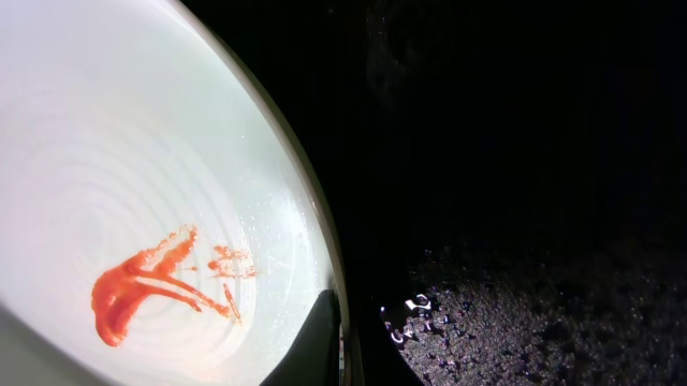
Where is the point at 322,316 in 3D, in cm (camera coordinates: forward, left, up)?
(7.6, 0.4, -2.8)

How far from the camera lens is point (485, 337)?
95 mm

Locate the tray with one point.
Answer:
[515,161]

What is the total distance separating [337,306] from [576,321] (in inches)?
2.37

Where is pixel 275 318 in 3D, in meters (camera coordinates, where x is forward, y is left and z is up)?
(0.111, 0.021, -0.041)

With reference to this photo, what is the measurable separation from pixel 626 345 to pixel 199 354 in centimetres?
13.2

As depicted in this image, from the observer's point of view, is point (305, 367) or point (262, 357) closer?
point (305, 367)

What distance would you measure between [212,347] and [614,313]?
123mm

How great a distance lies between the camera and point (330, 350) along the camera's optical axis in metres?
0.062

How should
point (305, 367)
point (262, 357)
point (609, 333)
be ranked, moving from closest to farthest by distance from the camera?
point (305, 367) → point (609, 333) → point (262, 357)

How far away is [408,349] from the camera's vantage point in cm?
10.3

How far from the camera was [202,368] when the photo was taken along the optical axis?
0.428 ft

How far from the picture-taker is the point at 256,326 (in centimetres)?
11.4

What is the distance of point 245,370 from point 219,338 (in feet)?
0.050

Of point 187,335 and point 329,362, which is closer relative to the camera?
point 329,362

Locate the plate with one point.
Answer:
[128,161]

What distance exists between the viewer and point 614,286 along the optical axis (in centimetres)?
8.0

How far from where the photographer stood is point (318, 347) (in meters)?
0.062

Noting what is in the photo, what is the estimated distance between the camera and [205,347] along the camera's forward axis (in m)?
0.126
